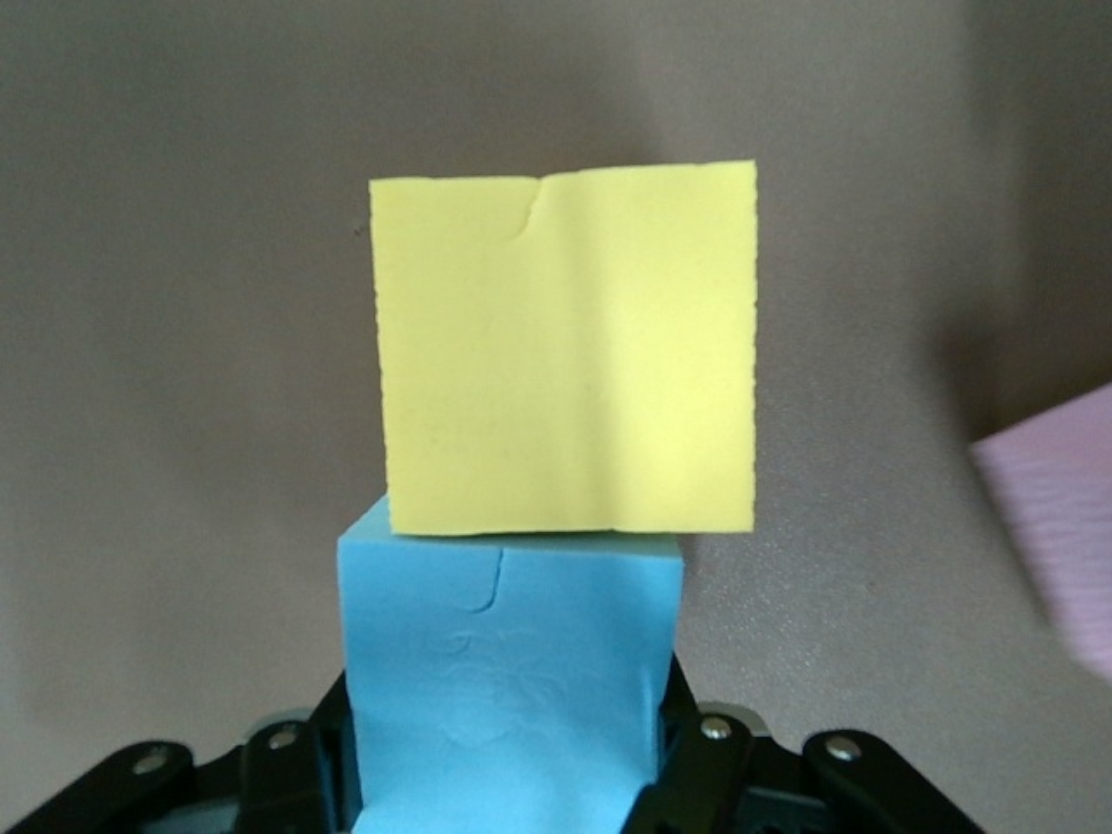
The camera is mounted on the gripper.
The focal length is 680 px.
Width across the yellow block at (569,313), please. Use millimetres.
59 millimetres
Tell me how far into the scene the light blue block at (508,655) sits, measured from the camera. Use millimetres.
111 millimetres
Looking at this photo, what's the depth of the yellow block at (569,313) in millimetres?
106 millimetres
